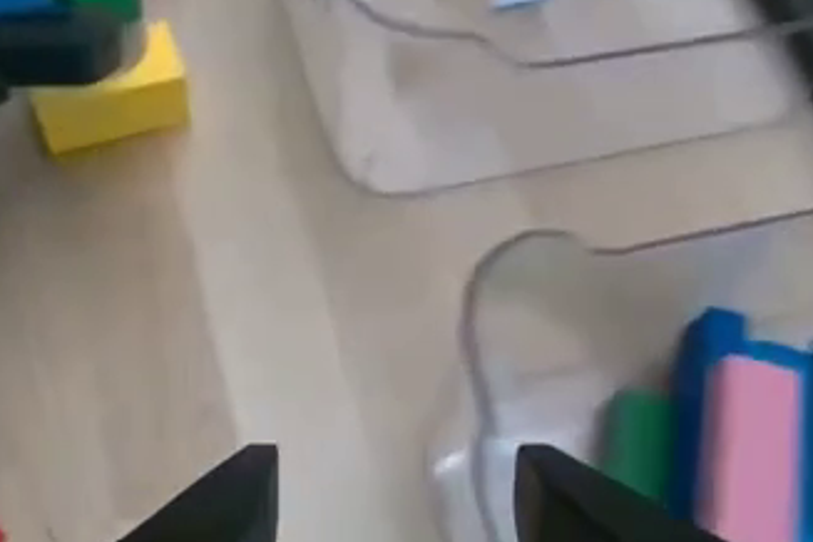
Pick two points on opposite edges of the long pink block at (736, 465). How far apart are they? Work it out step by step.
Actual size ≈ 2.9 cm
Edge pixels: (702, 464), (799, 467)
Size in pixels = √((799 - 702)² + (467 - 464)²) = 97 px
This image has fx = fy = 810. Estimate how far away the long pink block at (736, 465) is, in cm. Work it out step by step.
Depth = focal length · actual size / size in pixels = 810 · 2.9 / 97 = 24.2 cm
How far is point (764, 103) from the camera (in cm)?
37.4
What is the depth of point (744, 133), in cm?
36.7
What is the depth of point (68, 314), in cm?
30.6
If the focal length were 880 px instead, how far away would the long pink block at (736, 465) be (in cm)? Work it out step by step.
Depth = focal length · actual size / size in pixels = 880 · 2.9 / 97 = 26.3 cm
